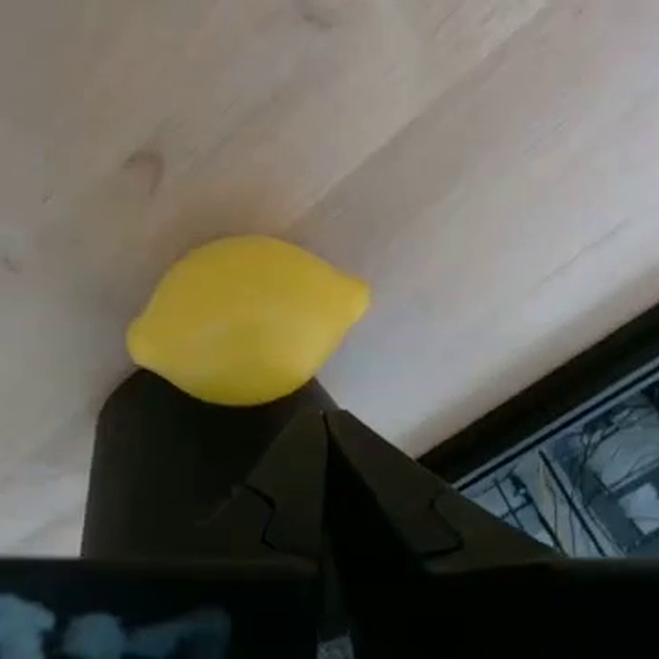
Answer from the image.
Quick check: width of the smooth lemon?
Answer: 4.4 cm
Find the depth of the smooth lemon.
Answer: 13.3 cm
